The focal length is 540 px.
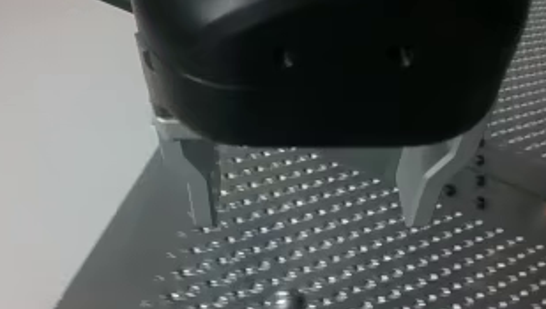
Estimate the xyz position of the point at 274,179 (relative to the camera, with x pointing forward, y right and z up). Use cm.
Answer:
(44.5, 0.1, -2.1)

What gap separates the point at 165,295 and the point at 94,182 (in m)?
0.107

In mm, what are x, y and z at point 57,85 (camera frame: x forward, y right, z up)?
(458, -182, 58)

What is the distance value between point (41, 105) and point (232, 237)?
19.1 cm

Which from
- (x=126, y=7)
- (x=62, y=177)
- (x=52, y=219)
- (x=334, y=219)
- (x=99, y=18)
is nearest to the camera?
(x=52, y=219)

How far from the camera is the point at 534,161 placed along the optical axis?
56.8 cm

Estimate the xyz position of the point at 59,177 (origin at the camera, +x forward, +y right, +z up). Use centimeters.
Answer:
(39.1, -15.5, -1.7)

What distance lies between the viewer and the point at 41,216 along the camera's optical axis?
363 millimetres

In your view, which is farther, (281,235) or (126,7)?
(126,7)

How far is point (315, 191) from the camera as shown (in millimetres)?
449

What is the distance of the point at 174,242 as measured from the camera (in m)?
0.376

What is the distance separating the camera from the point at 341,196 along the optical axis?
45.3 cm

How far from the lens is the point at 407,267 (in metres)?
0.426

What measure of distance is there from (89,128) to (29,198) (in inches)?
3.37

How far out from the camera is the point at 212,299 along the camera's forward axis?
35.4 cm

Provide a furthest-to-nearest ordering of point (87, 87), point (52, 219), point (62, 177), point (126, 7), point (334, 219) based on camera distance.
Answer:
point (126, 7) → point (87, 87) → point (334, 219) → point (62, 177) → point (52, 219)

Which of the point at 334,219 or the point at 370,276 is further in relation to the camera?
the point at 334,219

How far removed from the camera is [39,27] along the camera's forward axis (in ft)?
1.653

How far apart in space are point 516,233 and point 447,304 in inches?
4.85

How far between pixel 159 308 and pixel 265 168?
15.7 cm

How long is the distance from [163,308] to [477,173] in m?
0.339

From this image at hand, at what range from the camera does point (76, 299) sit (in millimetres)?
328

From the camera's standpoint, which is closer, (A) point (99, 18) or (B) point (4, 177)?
(B) point (4, 177)
